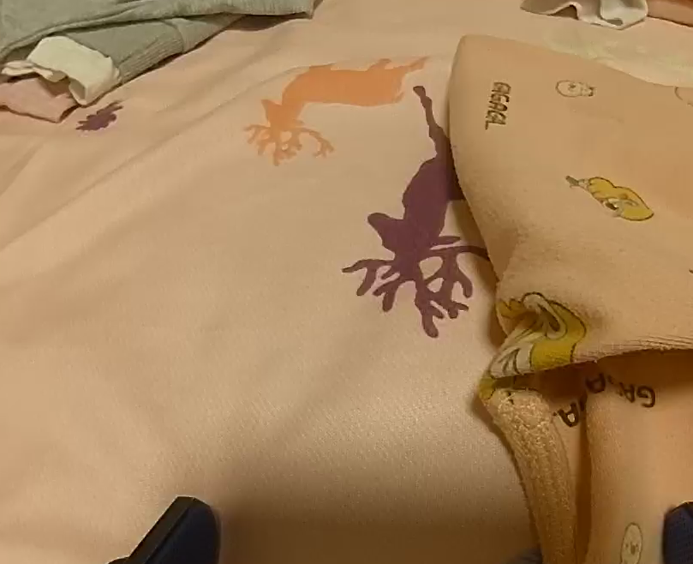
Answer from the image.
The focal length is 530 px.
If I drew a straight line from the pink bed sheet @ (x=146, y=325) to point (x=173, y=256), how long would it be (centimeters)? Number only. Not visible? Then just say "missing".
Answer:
2.5
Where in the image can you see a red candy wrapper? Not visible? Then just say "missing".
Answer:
missing
